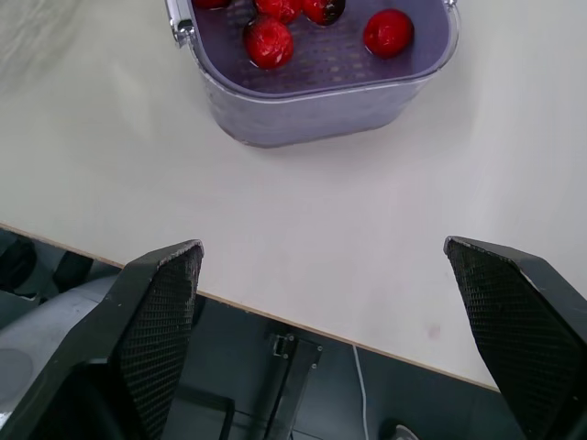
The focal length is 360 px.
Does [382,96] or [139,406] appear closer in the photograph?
[139,406]

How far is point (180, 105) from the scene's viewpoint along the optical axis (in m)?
0.244

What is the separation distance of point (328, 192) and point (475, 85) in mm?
140

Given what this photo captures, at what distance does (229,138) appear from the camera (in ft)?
0.795

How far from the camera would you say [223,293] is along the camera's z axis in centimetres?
22.8

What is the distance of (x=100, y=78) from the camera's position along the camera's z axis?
0.243 meters

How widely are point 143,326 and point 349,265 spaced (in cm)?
18.6

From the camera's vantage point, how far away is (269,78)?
241mm

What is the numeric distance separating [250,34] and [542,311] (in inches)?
8.94

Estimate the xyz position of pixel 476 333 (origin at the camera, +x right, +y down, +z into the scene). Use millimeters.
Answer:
(45, 27, 87)

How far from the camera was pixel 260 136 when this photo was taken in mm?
222

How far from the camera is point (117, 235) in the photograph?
22.7cm

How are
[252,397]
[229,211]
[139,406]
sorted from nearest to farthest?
[139,406]
[229,211]
[252,397]

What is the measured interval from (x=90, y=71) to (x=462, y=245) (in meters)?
0.259

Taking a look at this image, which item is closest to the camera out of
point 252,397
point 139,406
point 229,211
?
point 139,406

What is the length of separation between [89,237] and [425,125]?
0.237m

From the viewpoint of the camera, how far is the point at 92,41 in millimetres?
247

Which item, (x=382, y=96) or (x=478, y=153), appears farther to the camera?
(x=478, y=153)

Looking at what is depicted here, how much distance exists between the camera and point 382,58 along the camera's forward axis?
24.9cm

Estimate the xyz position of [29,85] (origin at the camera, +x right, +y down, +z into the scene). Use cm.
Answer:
(-17.5, -9.0, 23.7)

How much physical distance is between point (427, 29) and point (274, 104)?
118 millimetres

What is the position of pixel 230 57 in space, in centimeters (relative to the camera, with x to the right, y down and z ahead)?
(-4.2, -11.0, 24.0)

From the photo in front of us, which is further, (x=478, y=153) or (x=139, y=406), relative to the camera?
(x=478, y=153)
